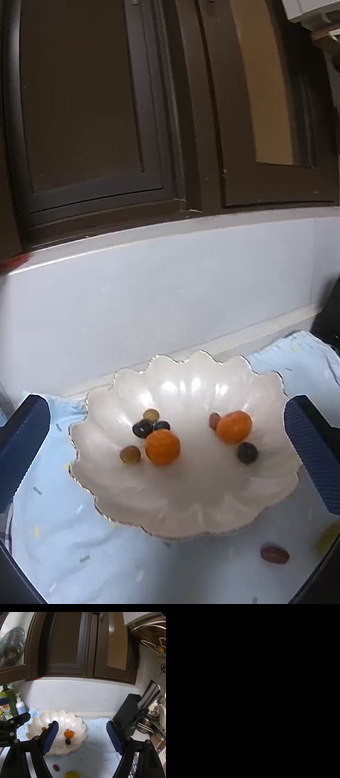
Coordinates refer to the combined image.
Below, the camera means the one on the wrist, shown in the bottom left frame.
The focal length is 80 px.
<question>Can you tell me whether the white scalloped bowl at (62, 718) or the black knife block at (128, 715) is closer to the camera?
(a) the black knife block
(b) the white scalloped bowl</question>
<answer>(a)</answer>
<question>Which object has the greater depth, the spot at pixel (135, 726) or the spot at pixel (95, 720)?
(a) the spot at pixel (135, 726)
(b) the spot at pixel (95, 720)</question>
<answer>(b)</answer>
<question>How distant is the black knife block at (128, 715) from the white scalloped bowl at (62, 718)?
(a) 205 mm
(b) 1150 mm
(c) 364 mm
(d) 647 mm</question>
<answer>(c)</answer>
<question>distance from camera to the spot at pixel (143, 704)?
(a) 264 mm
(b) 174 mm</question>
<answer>(a)</answer>
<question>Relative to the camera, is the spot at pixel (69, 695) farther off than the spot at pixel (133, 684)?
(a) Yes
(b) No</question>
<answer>(b)</answer>
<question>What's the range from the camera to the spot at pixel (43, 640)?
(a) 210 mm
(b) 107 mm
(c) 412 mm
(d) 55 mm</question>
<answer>(c)</answer>
